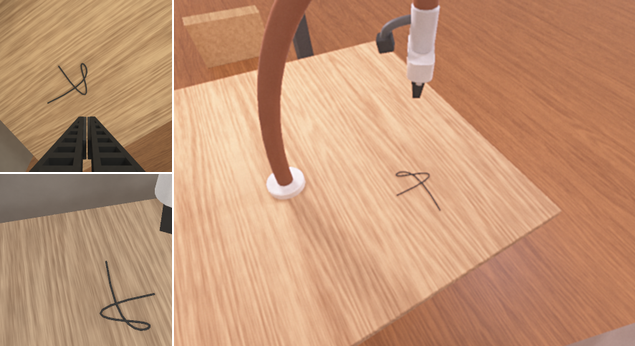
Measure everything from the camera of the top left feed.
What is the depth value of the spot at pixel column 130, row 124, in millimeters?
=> 402 mm.
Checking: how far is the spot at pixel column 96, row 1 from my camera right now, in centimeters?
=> 31.5 cm.
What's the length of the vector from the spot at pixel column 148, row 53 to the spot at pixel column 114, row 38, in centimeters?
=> 10.6 cm.
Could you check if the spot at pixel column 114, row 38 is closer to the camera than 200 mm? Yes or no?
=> No.
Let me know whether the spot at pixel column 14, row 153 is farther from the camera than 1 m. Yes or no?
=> No.
